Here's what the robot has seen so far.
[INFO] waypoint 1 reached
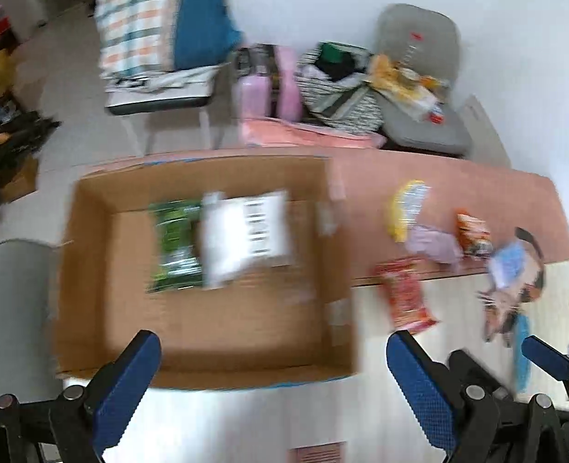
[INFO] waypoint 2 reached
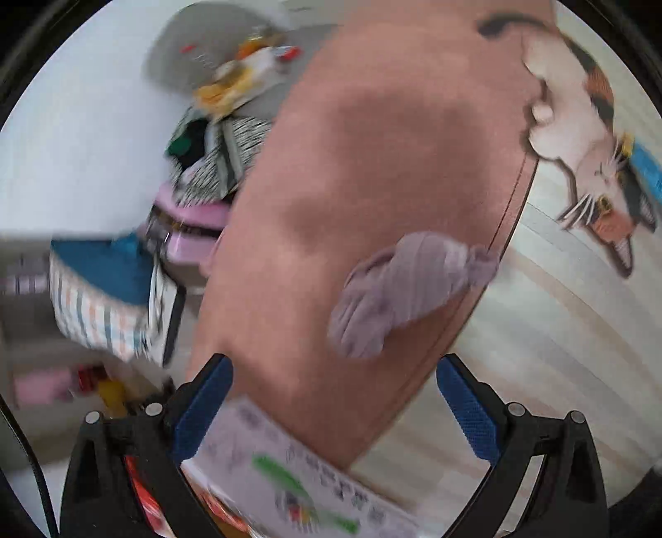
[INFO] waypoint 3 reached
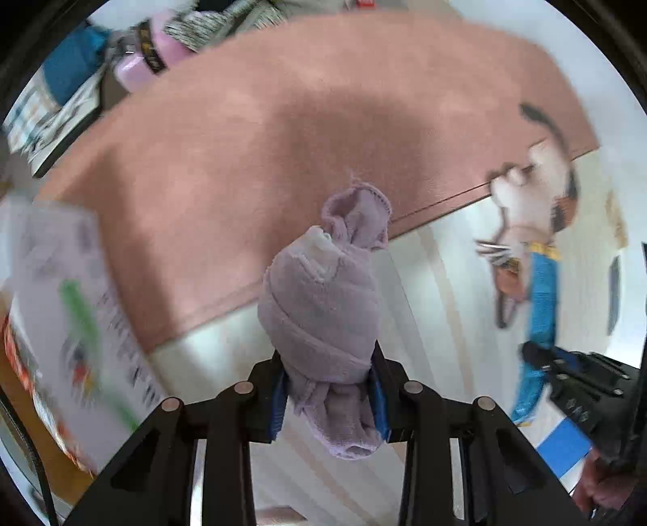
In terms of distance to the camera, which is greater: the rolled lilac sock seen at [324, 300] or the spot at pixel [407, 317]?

spot at pixel [407, 317]

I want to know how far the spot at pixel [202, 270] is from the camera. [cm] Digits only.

16

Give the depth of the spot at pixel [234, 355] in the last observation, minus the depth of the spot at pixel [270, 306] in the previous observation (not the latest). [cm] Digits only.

-3

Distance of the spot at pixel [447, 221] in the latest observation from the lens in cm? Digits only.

17

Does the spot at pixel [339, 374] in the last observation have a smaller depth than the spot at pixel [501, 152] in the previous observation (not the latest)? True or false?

true

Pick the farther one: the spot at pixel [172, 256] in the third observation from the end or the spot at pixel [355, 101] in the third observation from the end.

spot at pixel [355, 101] in the third observation from the end

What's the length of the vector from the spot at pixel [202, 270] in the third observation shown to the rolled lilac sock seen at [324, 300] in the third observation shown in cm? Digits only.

11

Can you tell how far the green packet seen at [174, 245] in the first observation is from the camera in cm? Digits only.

33

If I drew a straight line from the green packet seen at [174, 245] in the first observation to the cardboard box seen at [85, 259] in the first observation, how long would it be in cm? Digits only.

13

